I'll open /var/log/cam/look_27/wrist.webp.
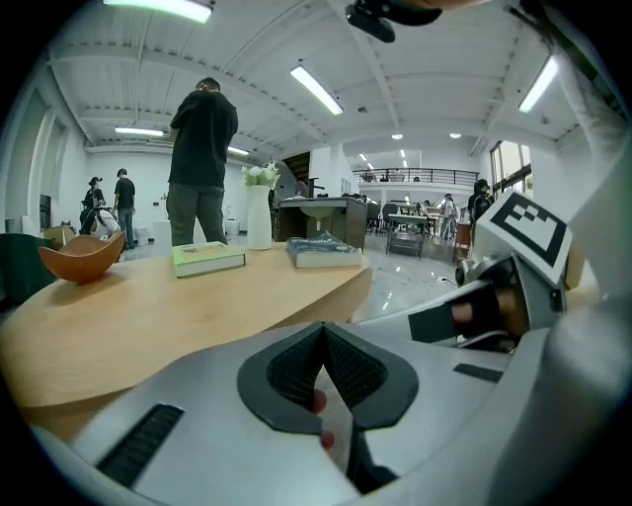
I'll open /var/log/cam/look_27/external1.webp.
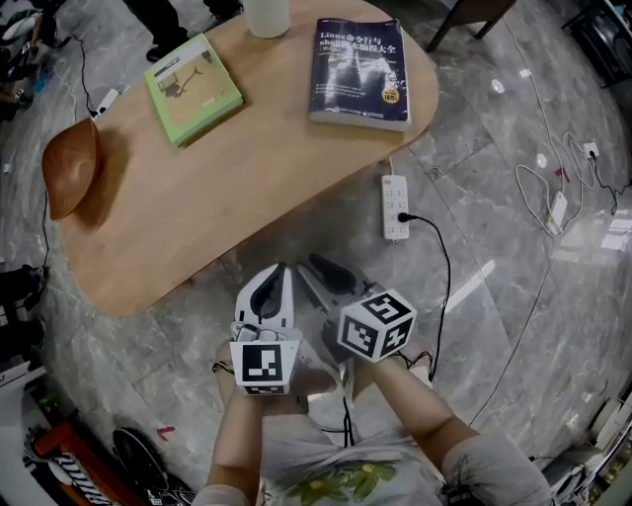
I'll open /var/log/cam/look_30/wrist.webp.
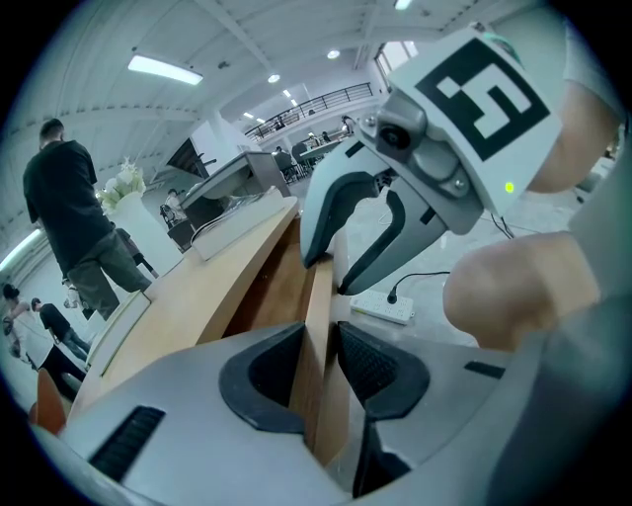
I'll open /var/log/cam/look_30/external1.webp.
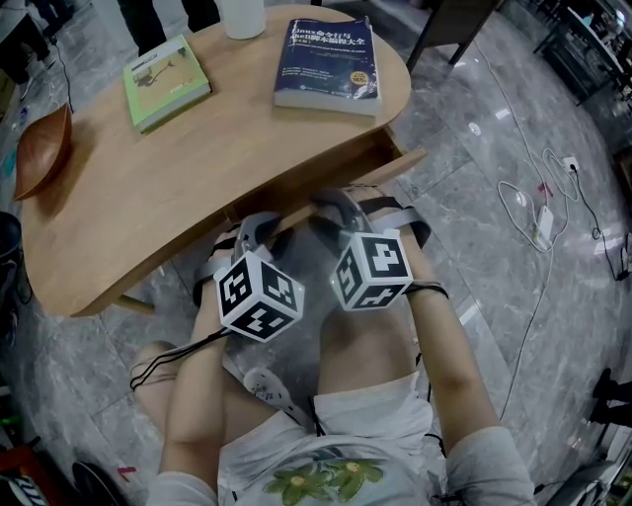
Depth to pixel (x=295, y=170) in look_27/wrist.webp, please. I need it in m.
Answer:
4.79
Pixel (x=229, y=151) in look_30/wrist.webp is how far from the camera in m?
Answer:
2.56
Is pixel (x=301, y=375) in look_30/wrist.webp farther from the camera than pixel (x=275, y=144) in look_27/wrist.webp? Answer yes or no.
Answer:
No.
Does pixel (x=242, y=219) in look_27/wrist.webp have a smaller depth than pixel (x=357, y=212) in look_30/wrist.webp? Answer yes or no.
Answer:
No.
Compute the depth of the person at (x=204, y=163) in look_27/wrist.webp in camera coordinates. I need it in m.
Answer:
0.68
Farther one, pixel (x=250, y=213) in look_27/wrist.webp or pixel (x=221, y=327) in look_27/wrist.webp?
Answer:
pixel (x=250, y=213) in look_27/wrist.webp
